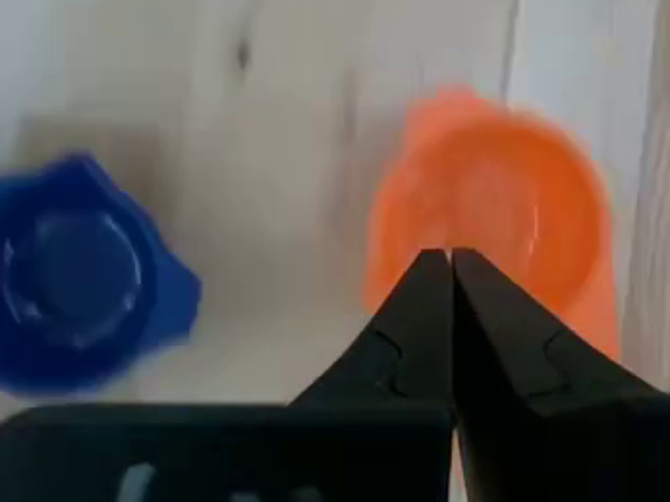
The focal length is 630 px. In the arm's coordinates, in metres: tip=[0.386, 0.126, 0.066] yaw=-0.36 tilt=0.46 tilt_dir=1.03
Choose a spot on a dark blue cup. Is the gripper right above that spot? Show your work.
Dark blue cup: at (47, 280)
Going straight down, the gripper lands at: (397, 258)
Gap right in the picture ≈ -0.092 m
Gap up in the picture ≈ -0.005 m
Picture right, in the arm's axes = (cos(yaw), sin(yaw)) = (cos(-0.36), sin(-0.36)) = (0.936, -0.352)
Picture up, in the arm's axes = (-sin(yaw), cos(yaw)) = (0.352, 0.936)
Move = gap right × picture right + gap up × picture up = -0.092 × (0.936, -0.352) + (-0.005) × (0.352, 0.936) = (-0.088, 0.028) m
Target = tip + move = (0.386, 0.126) + (-0.088, 0.028) = (0.298, 0.154) m
Length of the move = √((-0.088)² + 0.028²) = 0.092 m
Lined up (within 0.02 m)? 0.092 ≥ 0.02, so no
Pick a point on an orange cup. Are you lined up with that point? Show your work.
Orange cup: at (491, 223)
Going straight down, the gripper lands at: (397, 258)
Gap right in the picture ≈ 0.026 m
Gap up in the picture ≈ 0.010 m
Picture right, in the arm's axes = (cos(yaw), sin(yaw)) = (cos(-0.36), sin(-0.36)) = (0.936, -0.352)
Picture up, in the arm's axes = (-sin(yaw), cos(yaw)) = (0.352, 0.936)
Move = gap right × picture right + gap up × picture up = 0.026 × (0.936, -0.352) + 0.010 × (0.352, 0.936) = (0.028, 0.000) m
Target = tip + move = (0.386, 0.126) + (0.028, 0.000) = (0.414, 0.126) m
Length of the move = √(0.028² + 0.000²) = 0.028 m
Lined up (within 0.02 m)? 0.028 ≥ 0.02, so no
